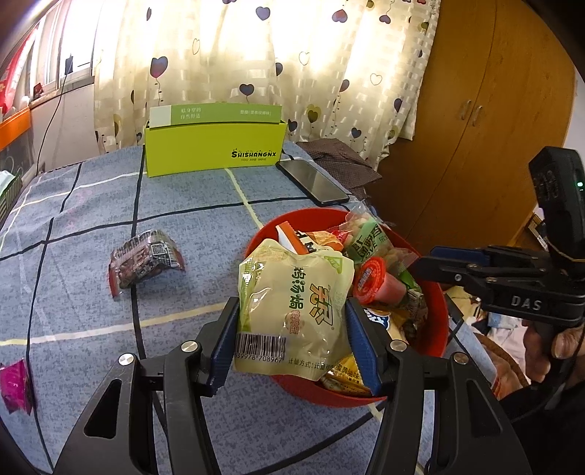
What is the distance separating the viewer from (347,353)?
4.04 inches

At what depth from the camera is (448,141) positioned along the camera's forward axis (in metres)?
0.679

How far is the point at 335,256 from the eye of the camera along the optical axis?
129 mm

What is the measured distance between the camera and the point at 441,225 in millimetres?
808

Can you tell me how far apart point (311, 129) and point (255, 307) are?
858 mm

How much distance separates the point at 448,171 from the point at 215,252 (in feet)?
3.040

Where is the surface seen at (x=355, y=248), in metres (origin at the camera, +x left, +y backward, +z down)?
(-0.068, -0.230, 0.003)

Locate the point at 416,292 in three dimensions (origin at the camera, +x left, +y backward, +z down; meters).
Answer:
(-0.124, -0.195, 0.046)

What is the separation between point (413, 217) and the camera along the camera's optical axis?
3.042 ft

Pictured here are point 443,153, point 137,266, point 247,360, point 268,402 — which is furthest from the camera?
point 443,153

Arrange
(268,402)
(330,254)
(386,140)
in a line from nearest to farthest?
(330,254), (268,402), (386,140)

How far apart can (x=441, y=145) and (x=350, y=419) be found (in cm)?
98.7

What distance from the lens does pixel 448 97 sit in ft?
1.968

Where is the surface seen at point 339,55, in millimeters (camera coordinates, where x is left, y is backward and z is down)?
(-171, -563, -663)

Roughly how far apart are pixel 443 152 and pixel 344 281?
94.0 cm

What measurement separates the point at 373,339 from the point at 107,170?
51.2cm

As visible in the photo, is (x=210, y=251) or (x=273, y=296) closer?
(x=273, y=296)

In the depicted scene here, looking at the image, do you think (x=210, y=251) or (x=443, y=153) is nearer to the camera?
(x=210, y=251)

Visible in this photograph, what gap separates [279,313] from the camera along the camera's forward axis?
3.91 inches

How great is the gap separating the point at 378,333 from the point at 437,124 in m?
1.007

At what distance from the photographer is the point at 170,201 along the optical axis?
301mm

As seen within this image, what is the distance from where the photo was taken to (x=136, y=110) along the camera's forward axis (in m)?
0.445
